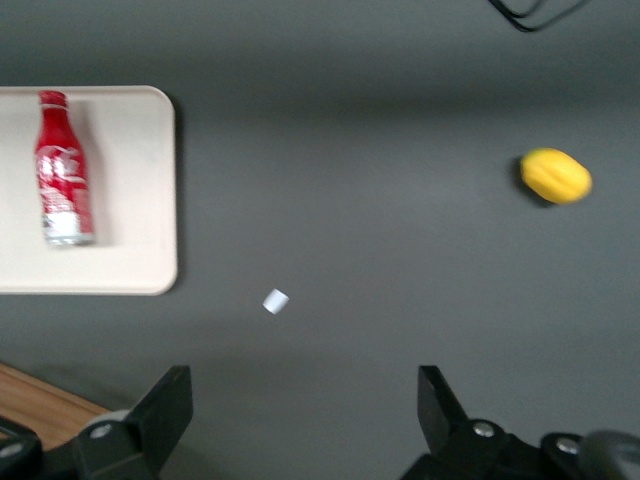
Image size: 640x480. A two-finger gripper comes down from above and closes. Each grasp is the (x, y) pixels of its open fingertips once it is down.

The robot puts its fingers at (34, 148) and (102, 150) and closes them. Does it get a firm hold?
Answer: Yes

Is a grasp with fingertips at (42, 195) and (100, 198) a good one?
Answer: Yes

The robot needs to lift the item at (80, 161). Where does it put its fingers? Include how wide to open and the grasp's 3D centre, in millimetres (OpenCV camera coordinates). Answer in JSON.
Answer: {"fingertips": [[35, 178], [104, 176]], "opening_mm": 90, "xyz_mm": [-324, -81, 487]}

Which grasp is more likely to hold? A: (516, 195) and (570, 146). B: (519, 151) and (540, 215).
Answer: A

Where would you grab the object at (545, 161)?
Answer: [[526, 148], [572, 202]]

